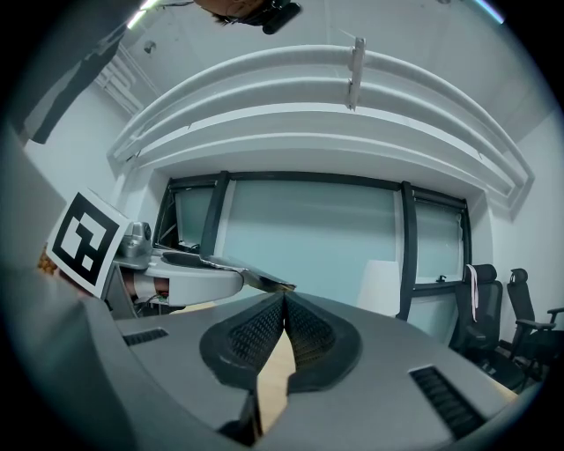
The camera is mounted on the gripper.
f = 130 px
Between point [376, 268] and point [373, 172], which is nearer the lens?
Options: point [373, 172] | point [376, 268]
Answer: point [376, 268]
How far is it from point [367, 139] over to point [246, 152]?
Options: 19.1 cm | 41.2 cm | 88.9 cm
Answer: 88.9 cm
How far into the scene is point [174, 140], counting from the camera?
Options: 63.7 cm | 98.7 cm
Answer: 98.7 cm
what is distance of point [367, 139] to the camera
Options: 51.6 cm | 75.0 cm | 158.9 cm | 109.2 cm
Answer: 75.0 cm
point [223, 245] vs point [246, 152], which is further away
Options: point [223, 245] | point [246, 152]
Answer: point [223, 245]
Looking at this photo, what's the depth of point [332, 136]?
Options: 154.4 cm | 79.9 cm
Answer: 79.9 cm
